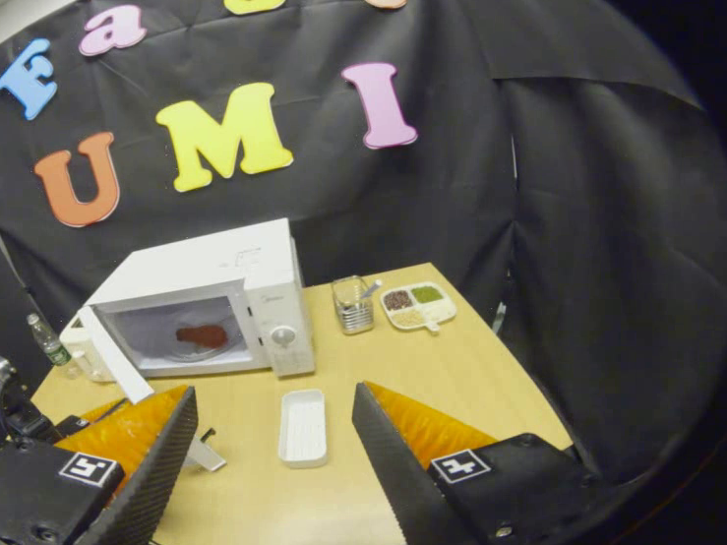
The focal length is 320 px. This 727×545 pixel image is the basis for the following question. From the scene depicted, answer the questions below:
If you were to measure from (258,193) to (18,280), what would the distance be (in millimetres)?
946

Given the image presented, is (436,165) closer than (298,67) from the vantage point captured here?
No

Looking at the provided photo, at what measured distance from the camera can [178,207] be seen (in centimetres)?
80.4

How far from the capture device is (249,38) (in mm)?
633

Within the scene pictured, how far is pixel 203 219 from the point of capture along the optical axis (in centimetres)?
84.5

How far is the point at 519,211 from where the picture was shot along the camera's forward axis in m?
0.967

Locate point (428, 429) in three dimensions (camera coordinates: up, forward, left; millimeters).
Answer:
(-66, 105, -29)

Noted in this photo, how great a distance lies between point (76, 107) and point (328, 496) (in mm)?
1274

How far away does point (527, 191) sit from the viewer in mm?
891

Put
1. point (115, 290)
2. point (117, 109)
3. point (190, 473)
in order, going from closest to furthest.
point (190, 473), point (115, 290), point (117, 109)

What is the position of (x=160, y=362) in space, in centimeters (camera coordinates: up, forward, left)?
(-23.4, 56.0, 42.9)

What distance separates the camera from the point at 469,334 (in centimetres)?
66.3

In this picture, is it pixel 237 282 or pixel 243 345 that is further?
pixel 243 345

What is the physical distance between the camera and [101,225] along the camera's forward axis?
72.5 cm

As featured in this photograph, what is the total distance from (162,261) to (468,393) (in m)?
0.686

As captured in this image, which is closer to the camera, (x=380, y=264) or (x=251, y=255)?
(x=251, y=255)

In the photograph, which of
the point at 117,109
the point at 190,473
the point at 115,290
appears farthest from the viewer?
the point at 117,109

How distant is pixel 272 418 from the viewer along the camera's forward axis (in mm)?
493

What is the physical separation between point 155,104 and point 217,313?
28.65 inches

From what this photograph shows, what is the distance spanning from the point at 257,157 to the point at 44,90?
82.0cm

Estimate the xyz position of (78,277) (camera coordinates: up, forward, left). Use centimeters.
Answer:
(-2.7, 74.3, 95.1)

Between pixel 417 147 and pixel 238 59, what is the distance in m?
0.605

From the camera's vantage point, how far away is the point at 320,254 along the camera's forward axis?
970mm
